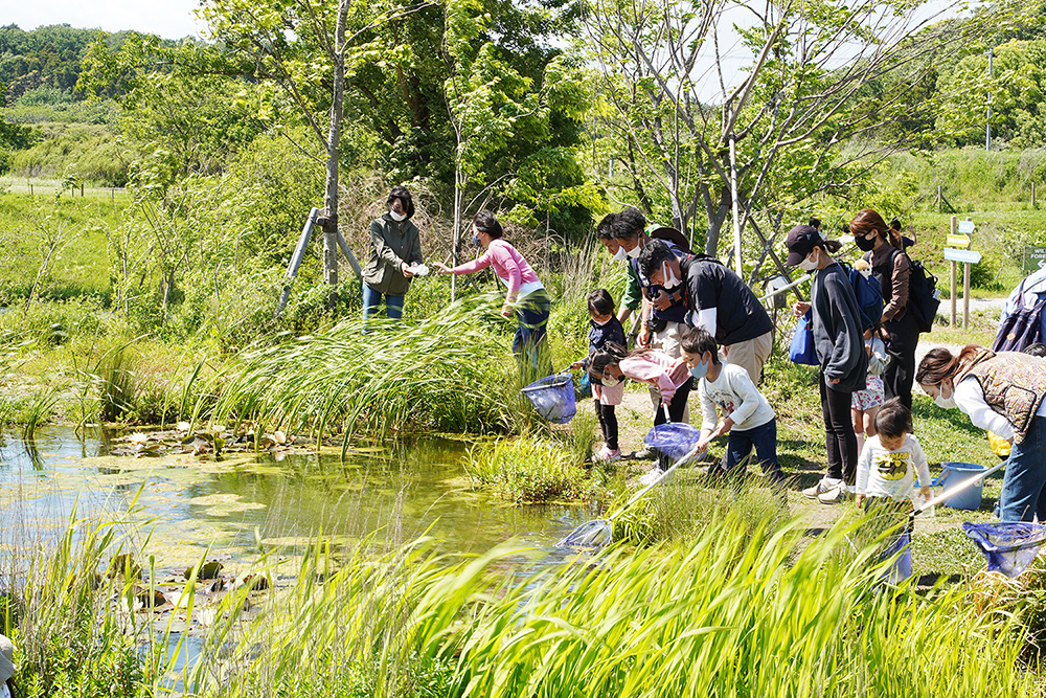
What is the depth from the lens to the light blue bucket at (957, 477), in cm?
505.1
